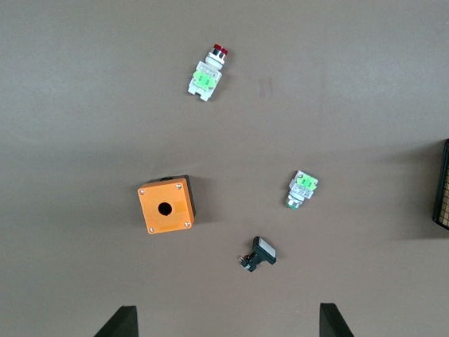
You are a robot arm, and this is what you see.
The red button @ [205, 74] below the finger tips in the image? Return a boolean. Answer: False
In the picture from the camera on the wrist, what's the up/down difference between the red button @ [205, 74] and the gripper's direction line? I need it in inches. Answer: 8.6 up
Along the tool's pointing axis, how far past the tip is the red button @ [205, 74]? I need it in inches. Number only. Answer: 12.9
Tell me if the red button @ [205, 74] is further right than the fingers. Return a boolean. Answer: False
